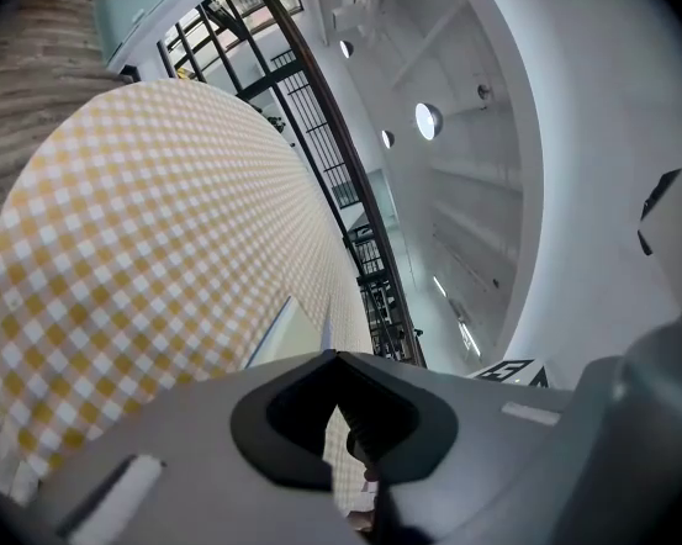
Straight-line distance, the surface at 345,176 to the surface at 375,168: 155.3 centimeters.
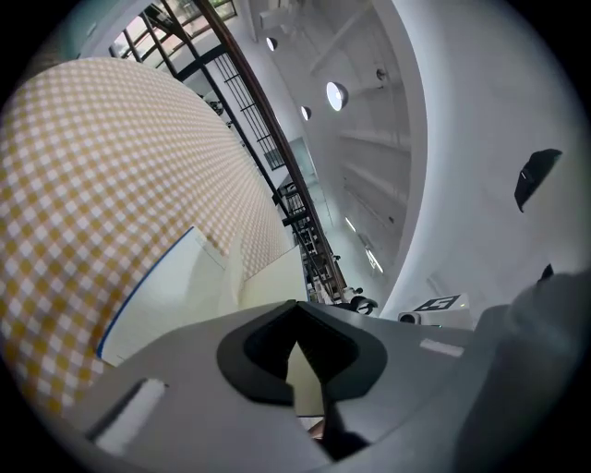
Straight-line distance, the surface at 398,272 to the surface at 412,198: 207.4 centimeters.
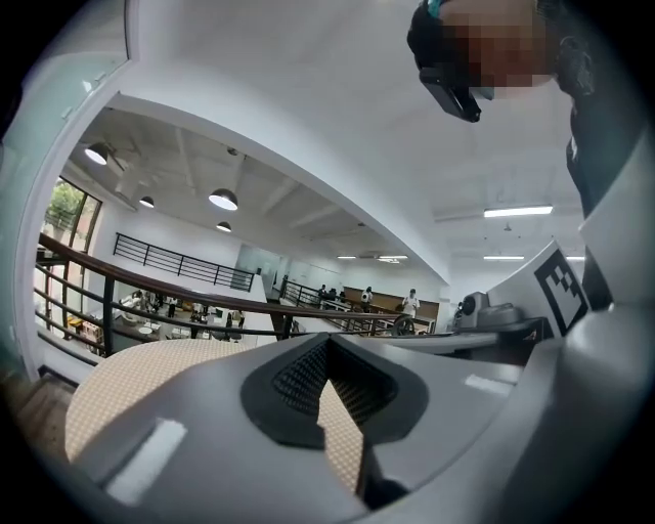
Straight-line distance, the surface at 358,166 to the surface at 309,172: 106.0 centimeters.
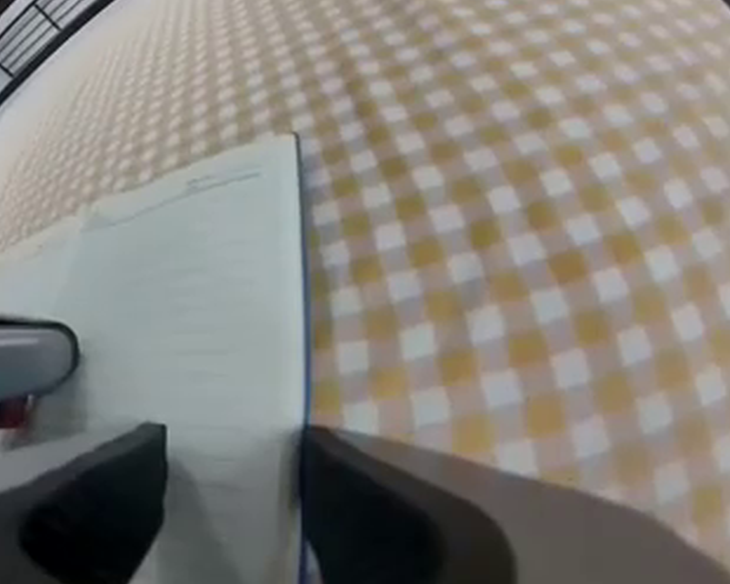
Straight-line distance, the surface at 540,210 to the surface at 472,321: 5.3 centimeters.
